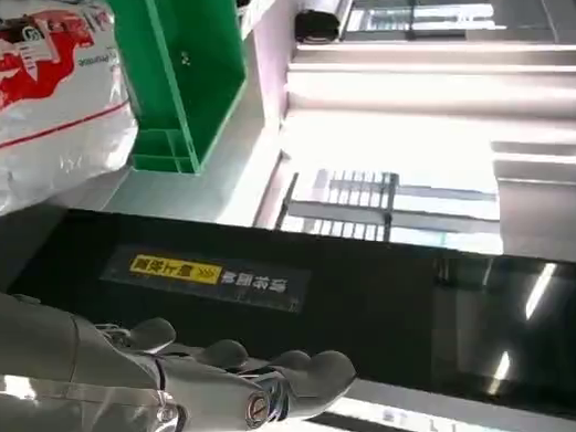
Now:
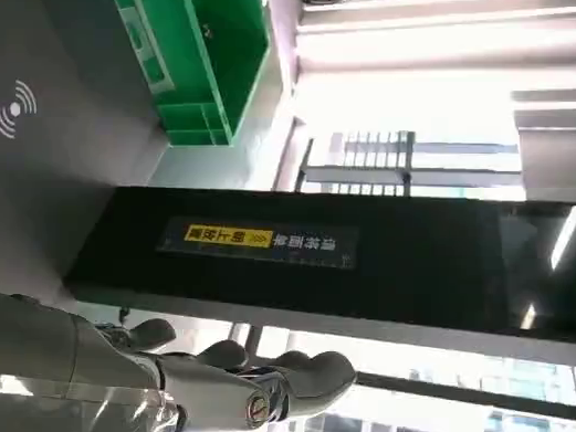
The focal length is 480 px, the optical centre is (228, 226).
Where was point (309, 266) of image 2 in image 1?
[254, 307]
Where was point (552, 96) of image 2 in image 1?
[531, 149]
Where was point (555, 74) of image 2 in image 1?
[534, 128]
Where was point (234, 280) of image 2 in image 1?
[176, 317]
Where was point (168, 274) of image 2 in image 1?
[108, 306]
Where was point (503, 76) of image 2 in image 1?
[484, 127]
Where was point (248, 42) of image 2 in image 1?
[225, 73]
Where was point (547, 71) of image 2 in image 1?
[527, 124]
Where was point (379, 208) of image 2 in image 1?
[333, 251]
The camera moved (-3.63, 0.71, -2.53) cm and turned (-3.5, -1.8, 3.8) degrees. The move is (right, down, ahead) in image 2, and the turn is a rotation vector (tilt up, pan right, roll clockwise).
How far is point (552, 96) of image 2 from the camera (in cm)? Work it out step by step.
Same point in image 1: (531, 149)
Lens distortion: small
With the camera's turn undone = (531, 149) rotated by (3.5, 1.8, -3.8) degrees = (550, 95)
Parallax in x = 550 - 552 = -2 px, too small to triangulate
Depth by eye ≈ 308.2 cm
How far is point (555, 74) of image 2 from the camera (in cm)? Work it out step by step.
Same point in image 1: (534, 128)
Lens distortion: small
With the camera's turn undone = (534, 128) rotated by (3.5, 1.8, -3.8) degrees = (552, 73)
Parallax in x = 552 - 555 = -3 px, too small to triangulate
Depth by eye ≈ 304.7 cm
